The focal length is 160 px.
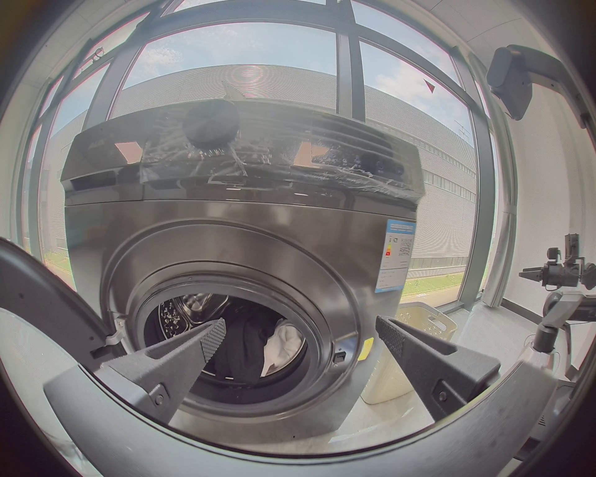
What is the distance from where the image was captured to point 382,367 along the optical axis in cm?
40.9

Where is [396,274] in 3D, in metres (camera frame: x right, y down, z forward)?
(0.161, 0.059, 0.233)

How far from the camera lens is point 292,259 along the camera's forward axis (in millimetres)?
197

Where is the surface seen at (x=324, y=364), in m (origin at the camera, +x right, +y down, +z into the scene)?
(0.051, 0.234, 0.250)

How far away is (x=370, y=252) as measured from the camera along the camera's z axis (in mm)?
214

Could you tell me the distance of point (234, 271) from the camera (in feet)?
0.623

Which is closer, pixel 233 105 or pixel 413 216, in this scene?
pixel 233 105

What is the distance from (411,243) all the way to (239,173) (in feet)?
0.882

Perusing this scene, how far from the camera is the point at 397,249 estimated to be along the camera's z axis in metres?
0.223

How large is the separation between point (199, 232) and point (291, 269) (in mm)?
119

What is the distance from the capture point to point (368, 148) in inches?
7.36

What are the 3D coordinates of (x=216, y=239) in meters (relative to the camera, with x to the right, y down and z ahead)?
(-0.092, 0.002, 0.176)

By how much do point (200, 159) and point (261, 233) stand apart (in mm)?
105

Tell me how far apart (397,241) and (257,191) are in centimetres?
20.9

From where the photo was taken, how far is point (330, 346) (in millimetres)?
243

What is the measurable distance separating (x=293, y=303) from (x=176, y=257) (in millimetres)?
164

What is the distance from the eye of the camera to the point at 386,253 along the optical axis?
22.0cm

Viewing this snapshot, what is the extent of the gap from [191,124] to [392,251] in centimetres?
31.4

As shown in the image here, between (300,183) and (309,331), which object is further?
(309,331)

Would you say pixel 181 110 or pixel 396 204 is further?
pixel 396 204

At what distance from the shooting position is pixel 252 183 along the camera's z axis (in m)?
0.164
